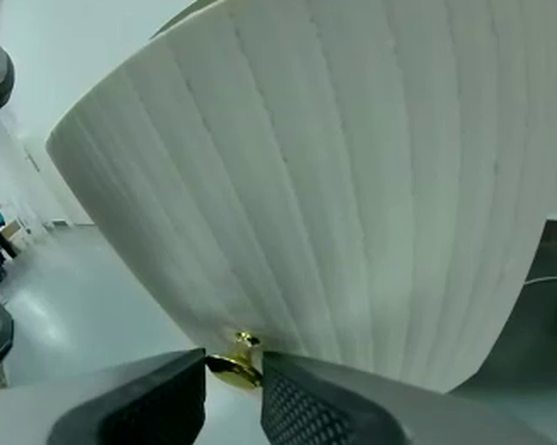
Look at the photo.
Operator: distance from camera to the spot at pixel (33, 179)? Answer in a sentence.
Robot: Seen from the camera, the spot at pixel (33, 179) lies at a depth of 243 cm.
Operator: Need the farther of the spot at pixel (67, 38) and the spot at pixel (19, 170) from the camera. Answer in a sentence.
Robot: From the camera's viewpoint, the farther of the spot at pixel (67, 38) and the spot at pixel (19, 170) is the spot at pixel (19, 170).
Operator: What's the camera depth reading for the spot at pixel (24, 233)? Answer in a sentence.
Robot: The distance between the lens and the spot at pixel (24, 233) is 319 cm.
